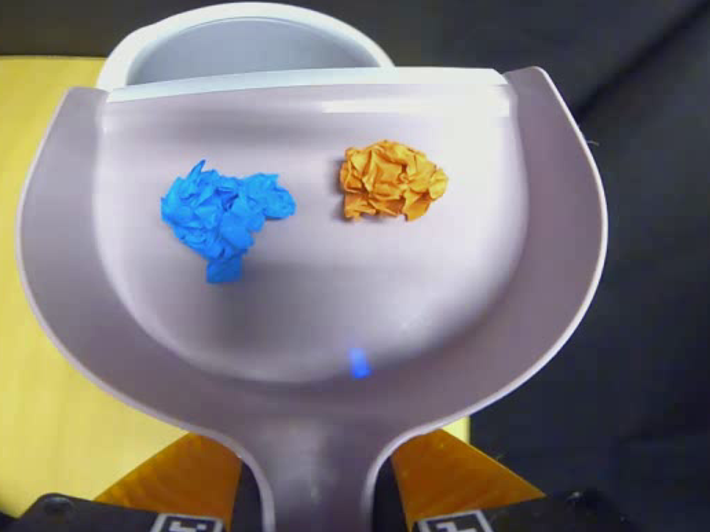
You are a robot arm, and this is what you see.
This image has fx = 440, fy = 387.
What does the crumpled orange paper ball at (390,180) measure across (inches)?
Somewhere near 1.7 inches.

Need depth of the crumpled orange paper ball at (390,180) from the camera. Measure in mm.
It's roughly 166 millimetres from the lens.

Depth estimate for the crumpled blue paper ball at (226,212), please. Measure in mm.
The crumpled blue paper ball at (226,212) sits about 170 millimetres away.

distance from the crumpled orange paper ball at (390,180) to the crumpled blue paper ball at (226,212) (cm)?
About 6.5 centimetres apart.

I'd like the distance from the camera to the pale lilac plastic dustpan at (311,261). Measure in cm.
The pale lilac plastic dustpan at (311,261) sits about 16.8 centimetres away.

